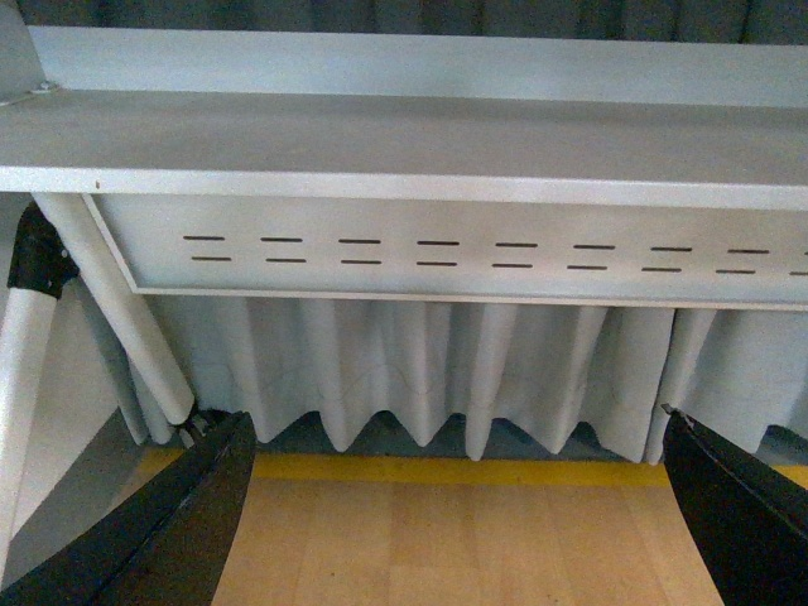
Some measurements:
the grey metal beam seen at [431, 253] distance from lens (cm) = 53.8
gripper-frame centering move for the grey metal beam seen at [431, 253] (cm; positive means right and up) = [2.1, -14.7]
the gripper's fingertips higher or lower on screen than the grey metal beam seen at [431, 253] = lower
